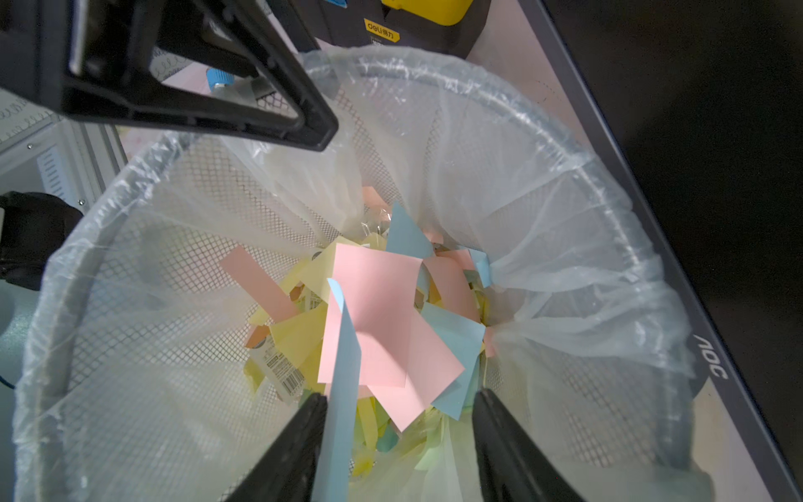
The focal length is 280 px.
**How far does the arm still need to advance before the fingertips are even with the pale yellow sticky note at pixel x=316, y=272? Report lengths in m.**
~0.138 meters.

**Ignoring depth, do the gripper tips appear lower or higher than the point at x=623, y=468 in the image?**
Higher.

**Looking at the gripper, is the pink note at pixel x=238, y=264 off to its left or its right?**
Left.

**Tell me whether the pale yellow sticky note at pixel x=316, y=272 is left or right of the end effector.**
Left.

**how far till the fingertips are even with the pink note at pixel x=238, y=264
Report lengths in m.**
~0.097 meters.

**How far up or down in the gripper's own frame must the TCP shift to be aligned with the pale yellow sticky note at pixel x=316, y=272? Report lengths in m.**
Down by 0.036 meters.

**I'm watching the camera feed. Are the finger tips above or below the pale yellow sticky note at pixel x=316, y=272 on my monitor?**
Below.

